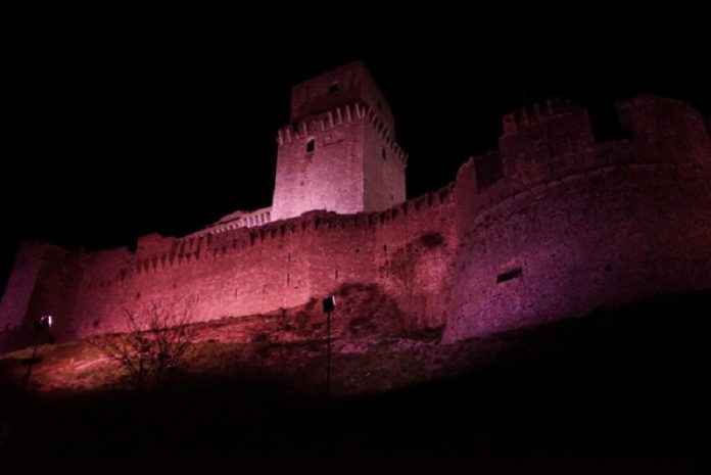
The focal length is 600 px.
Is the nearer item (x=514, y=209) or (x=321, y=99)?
(x=514, y=209)

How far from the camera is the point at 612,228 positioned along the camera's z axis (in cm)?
1627

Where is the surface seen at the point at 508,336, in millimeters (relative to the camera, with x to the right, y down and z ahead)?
(3821, 2479, 15102)

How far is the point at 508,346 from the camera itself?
14289 millimetres

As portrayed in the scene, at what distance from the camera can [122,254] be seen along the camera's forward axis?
118 ft

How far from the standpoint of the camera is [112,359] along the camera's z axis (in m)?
23.8

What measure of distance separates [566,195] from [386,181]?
20366mm

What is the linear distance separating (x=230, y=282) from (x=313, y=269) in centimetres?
487

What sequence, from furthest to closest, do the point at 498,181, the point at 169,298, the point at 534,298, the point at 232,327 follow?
the point at 169,298 > the point at 232,327 > the point at 498,181 > the point at 534,298

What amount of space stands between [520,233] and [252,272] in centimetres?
1429

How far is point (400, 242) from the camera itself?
25.2 metres

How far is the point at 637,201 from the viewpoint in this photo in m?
16.5

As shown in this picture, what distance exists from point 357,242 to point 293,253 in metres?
3.04

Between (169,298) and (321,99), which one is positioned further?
(321,99)

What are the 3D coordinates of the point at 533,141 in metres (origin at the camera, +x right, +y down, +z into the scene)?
(5.58, -3.00, 18.89)

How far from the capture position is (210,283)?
29.7m

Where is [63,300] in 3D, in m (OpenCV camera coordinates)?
(-17.53, 3.81, 36.28)

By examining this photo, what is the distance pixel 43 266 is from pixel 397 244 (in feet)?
76.8

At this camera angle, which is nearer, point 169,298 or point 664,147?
point 664,147

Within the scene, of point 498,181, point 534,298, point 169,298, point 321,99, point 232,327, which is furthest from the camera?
point 321,99

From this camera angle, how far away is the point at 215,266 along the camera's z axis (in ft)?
98.7

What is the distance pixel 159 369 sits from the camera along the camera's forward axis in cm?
1775

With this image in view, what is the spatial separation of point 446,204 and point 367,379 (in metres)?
10.4
